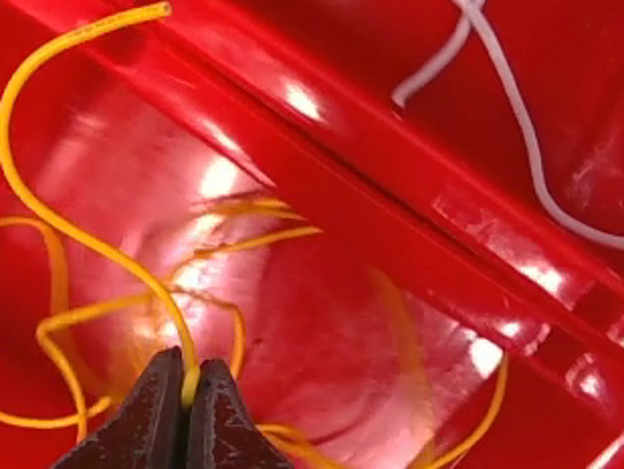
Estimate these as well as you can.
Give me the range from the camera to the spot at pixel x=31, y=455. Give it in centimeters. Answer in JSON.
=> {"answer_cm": 18.9}
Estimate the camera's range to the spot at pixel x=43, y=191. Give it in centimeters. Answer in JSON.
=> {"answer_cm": 20.9}
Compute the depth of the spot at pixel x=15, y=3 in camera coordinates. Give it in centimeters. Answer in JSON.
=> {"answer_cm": 12.8}
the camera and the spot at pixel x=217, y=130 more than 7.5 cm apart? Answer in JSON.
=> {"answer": true}
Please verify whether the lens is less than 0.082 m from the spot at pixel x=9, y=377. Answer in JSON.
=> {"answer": false}
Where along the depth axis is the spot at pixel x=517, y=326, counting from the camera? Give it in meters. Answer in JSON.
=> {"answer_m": 0.134}
